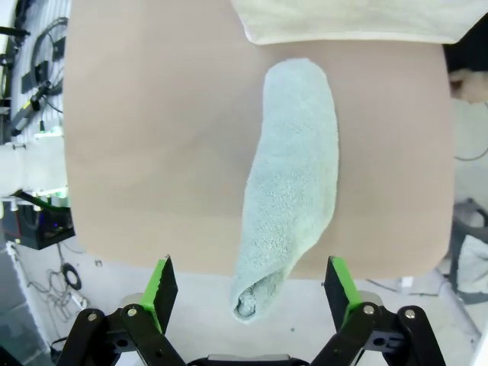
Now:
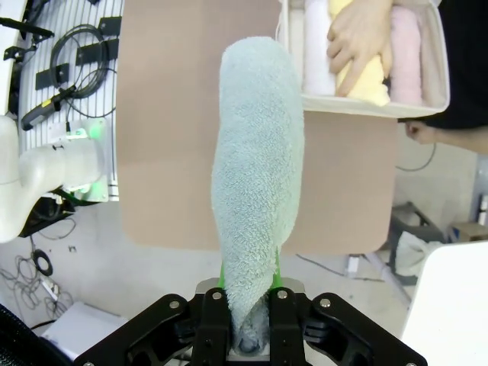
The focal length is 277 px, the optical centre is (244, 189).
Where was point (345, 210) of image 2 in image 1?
[378, 205]
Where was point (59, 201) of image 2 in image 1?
[37, 208]
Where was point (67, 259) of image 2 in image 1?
[94, 273]
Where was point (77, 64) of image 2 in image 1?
[54, 60]
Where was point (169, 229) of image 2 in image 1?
[123, 240]
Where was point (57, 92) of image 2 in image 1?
[36, 92]
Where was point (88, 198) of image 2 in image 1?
[67, 204]
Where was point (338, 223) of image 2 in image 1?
[368, 229]
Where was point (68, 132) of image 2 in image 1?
[42, 131]
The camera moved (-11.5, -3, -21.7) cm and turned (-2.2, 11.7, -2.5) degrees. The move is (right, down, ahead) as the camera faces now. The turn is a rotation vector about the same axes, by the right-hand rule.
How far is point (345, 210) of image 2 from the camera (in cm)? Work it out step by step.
Match in image 1: (378, 205)
Lens distortion: too large to triangulate
Estimated depth ≈ 54.3 cm
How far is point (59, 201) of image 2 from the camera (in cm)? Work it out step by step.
Match in image 1: (37, 208)
Lens distortion: too large to triangulate
Estimated depth ≈ 67.3 cm
